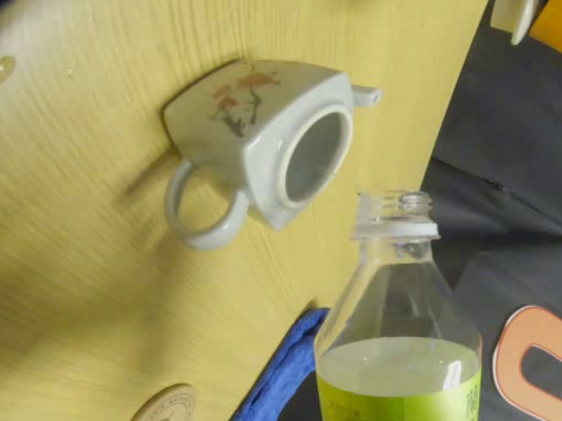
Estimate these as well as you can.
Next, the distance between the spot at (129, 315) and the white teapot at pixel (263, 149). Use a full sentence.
In the real scene, the spot at (129, 315) and the white teapot at pixel (263, 149) are separated by 144 mm, point to point.

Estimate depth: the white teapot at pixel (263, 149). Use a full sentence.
The estimated depth of the white teapot at pixel (263, 149) from the camera is 129 mm.

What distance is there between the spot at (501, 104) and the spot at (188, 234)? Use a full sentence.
The distance from the spot at (501, 104) to the spot at (188, 234) is 943 mm.

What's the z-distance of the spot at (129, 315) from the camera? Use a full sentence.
The spot at (129, 315) appears at a camera distance of 197 mm.

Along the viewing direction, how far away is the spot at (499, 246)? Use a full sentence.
From the viewpoint of this photo, the spot at (499, 246) is 790 mm away.

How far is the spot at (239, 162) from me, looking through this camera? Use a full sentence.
The spot at (239, 162) lies at roughly 128 mm from the camera.

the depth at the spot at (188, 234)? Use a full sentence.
Seen from the camera, the spot at (188, 234) lies at a depth of 136 mm.

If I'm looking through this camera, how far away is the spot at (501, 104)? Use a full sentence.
Seen from the camera, the spot at (501, 104) lies at a depth of 786 mm.

